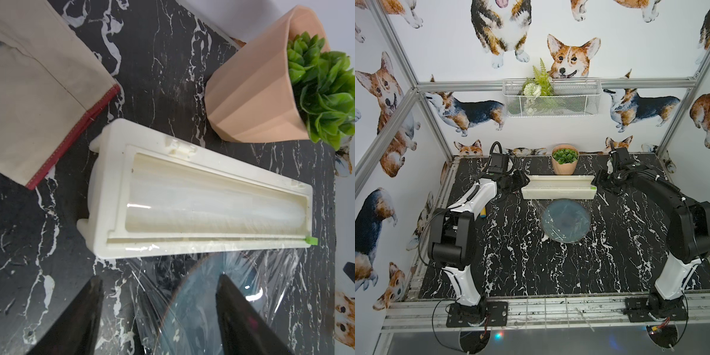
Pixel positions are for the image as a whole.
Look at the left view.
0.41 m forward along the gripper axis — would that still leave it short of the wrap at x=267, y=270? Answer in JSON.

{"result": false}

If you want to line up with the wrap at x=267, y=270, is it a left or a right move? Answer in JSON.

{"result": "right"}

